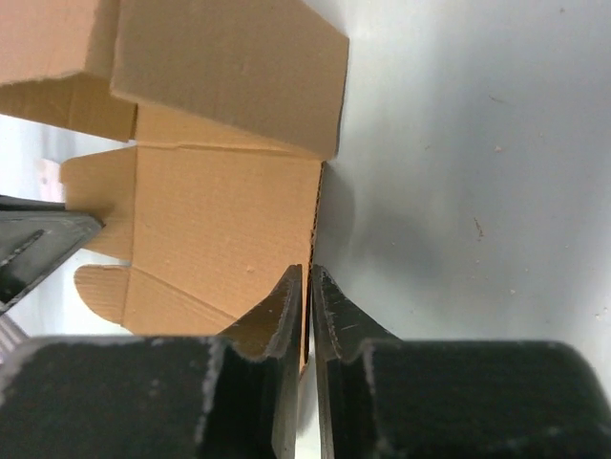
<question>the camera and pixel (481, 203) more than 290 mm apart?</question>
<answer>No</answer>
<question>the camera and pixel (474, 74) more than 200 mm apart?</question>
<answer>No</answer>
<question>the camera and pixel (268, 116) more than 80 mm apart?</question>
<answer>Yes</answer>
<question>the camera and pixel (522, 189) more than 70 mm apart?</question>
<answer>Yes</answer>
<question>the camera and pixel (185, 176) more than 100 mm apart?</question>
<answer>Yes</answer>
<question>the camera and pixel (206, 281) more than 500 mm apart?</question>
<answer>No</answer>
